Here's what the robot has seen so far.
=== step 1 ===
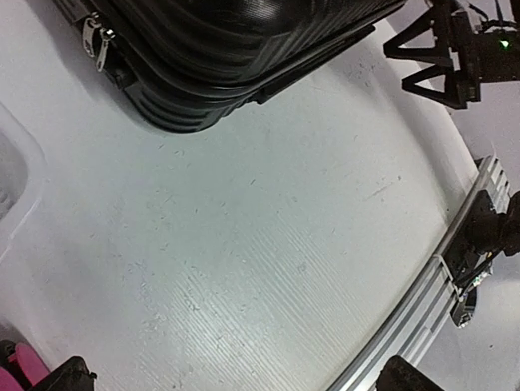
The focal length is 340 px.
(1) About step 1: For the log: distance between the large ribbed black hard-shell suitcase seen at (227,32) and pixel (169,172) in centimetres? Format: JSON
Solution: {"result_cm": 18.8}
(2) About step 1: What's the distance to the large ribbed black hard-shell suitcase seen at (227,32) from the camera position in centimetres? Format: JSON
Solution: {"result_cm": 17.9}
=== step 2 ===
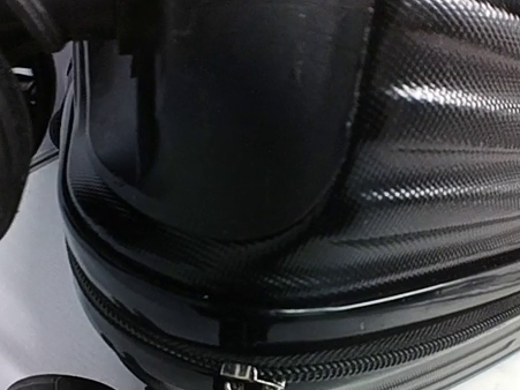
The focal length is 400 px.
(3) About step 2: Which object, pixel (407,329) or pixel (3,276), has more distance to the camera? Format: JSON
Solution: {"result": "pixel (3,276)"}
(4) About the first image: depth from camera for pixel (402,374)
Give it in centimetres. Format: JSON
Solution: {"result_cm": 8.1}
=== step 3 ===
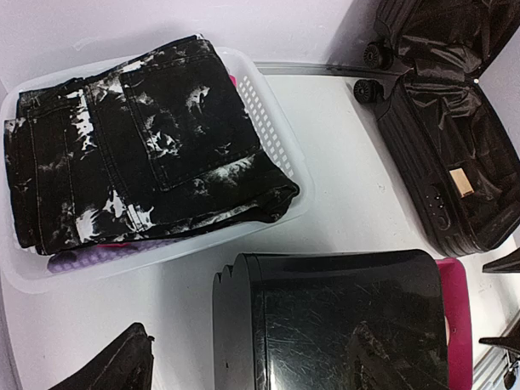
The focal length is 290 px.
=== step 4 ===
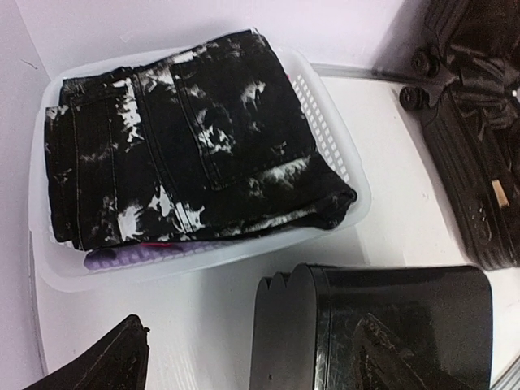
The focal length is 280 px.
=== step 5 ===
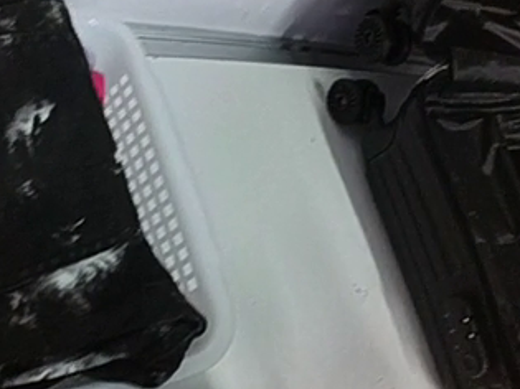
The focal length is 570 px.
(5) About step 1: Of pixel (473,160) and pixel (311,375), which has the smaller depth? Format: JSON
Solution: {"result": "pixel (311,375)"}
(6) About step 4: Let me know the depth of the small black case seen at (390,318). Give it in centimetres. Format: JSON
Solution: {"result_cm": 15.2}
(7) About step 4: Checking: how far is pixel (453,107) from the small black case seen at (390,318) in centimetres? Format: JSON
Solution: {"result_cm": 41.0}
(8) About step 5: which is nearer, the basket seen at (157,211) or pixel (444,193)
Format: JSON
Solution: {"result": "basket seen at (157,211)"}
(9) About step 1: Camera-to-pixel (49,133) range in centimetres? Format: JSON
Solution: {"result_cm": 29.2}
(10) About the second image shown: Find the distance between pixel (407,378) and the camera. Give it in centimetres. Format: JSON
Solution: {"result_cm": 13.1}
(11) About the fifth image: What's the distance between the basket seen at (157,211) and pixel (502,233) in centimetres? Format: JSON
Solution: {"result_cm": 50.3}
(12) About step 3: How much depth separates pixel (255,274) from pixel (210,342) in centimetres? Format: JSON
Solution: {"result_cm": 13.2}
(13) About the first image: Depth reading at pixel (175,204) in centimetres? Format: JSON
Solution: {"result_cm": 33.4}
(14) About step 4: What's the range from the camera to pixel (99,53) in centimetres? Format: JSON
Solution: {"result_cm": 38.0}
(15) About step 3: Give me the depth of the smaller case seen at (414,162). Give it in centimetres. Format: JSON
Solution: {"result_cm": 47.1}
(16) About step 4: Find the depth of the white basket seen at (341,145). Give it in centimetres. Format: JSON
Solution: {"result_cm": 30.7}
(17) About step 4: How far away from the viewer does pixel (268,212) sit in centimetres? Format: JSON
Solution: {"result_cm": 25.5}
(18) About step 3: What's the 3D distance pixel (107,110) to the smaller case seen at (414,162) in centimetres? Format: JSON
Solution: {"result_cm": 48.6}
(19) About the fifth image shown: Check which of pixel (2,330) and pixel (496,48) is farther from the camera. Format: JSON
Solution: {"result": "pixel (496,48)"}
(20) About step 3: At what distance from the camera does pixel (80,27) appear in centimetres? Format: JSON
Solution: {"result_cm": 33.8}
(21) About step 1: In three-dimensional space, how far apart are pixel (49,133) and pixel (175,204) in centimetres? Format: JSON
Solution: {"result_cm": 15.0}
